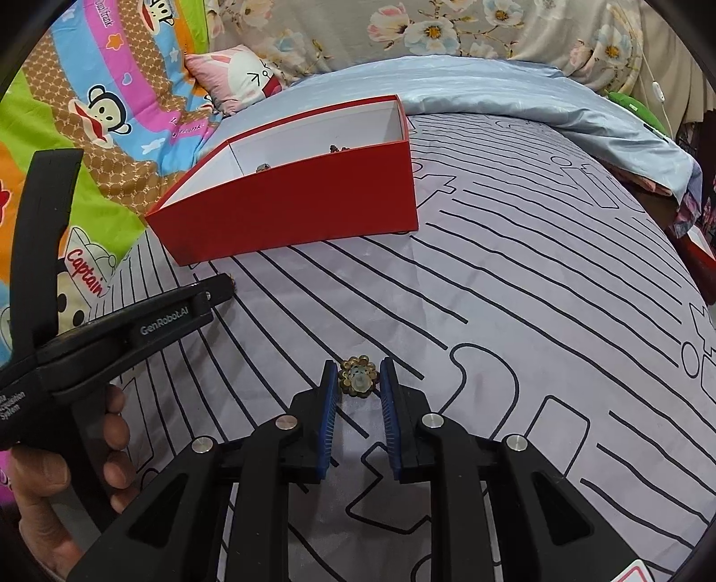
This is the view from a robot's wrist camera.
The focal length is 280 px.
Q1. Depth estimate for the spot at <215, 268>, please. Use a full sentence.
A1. The camera sees the spot at <215, 268> at a depth of 21.3 cm.

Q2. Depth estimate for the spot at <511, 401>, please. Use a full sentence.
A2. The camera sees the spot at <511, 401> at a depth of 10.4 cm.

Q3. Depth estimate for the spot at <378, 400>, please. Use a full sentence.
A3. The camera sees the spot at <378, 400> at a depth of 12.0 cm.

